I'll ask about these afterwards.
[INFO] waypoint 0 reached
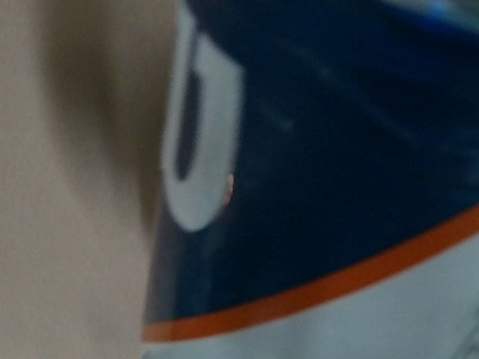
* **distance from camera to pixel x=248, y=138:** 11.2 centimeters.
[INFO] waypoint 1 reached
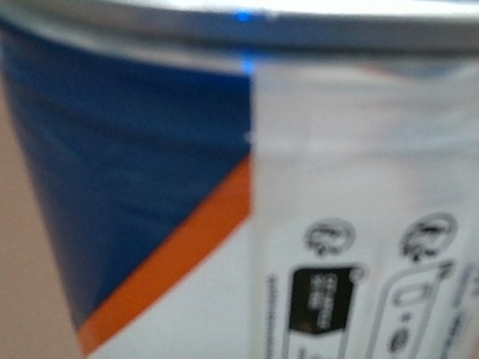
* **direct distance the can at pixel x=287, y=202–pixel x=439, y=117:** 2.0 centimeters.
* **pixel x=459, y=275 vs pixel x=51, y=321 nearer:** Pixel x=459, y=275.
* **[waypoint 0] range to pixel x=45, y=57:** 13.5 centimeters.
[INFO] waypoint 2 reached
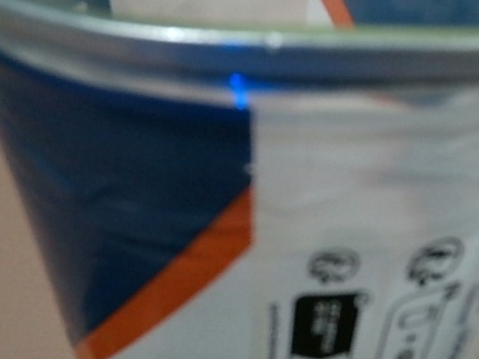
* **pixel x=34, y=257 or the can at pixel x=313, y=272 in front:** The can at pixel x=313, y=272.
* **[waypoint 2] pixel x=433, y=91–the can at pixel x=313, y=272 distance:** 2.6 centimeters.
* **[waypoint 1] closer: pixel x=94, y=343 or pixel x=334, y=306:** Pixel x=334, y=306.
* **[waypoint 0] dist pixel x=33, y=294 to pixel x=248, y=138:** 12.1 centimeters.
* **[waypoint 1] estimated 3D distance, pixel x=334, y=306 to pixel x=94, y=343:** 4.3 centimeters.
